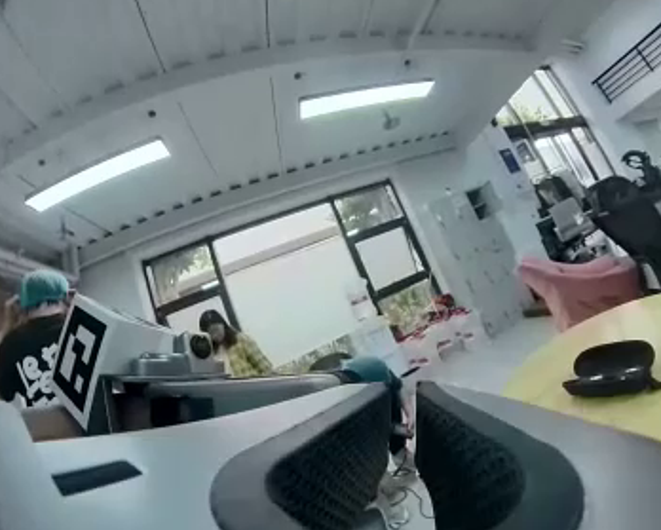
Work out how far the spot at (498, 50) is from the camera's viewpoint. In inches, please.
78.2 inches

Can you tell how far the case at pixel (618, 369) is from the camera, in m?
0.346 metres

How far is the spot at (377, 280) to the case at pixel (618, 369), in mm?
3439 millimetres

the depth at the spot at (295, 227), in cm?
384.6 centimetres

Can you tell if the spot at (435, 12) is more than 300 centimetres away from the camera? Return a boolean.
false

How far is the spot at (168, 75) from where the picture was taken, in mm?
1665 millimetres

